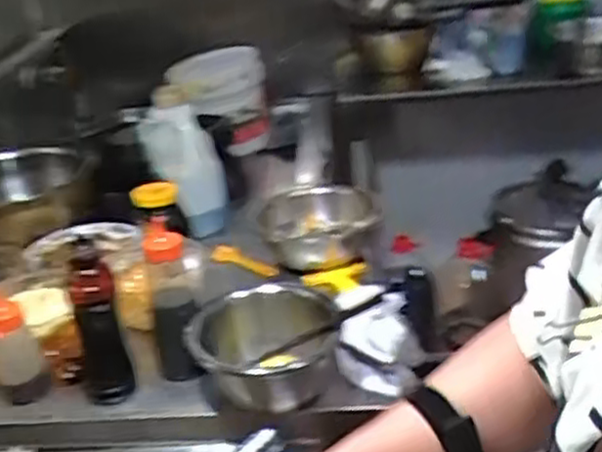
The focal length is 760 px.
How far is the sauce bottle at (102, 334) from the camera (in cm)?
92.3
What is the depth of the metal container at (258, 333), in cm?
95.5
